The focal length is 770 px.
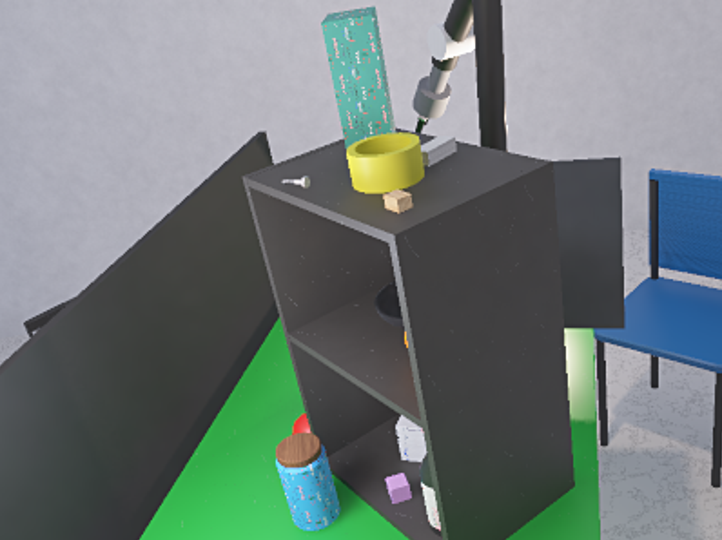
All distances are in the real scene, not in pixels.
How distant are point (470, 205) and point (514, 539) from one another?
1.808 feet

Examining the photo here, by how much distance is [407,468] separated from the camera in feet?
4.371

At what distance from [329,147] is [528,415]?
0.512m

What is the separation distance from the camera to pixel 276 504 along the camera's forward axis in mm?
1333

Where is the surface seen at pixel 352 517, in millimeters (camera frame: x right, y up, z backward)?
(-14, -410, -1270)

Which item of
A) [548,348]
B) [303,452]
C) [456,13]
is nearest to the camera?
[548,348]

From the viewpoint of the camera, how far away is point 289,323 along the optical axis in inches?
50.09

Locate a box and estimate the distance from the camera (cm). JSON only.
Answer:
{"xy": [358, 73], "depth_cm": 108.7}

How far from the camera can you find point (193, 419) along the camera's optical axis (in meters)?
1.676

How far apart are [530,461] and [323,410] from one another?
1.280ft

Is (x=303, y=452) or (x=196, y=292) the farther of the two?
(x=196, y=292)

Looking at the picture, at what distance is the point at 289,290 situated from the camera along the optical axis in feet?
4.118

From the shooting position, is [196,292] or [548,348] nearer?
[548,348]

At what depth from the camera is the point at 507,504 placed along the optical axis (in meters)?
1.141

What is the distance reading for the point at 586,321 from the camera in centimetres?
147.4

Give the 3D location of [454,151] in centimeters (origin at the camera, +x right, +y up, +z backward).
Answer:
(13.2, 16.8, -109.6)

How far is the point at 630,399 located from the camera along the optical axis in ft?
9.132

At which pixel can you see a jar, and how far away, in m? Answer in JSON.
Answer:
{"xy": [307, 481], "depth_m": 1.207}

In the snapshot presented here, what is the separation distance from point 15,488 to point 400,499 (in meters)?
0.589
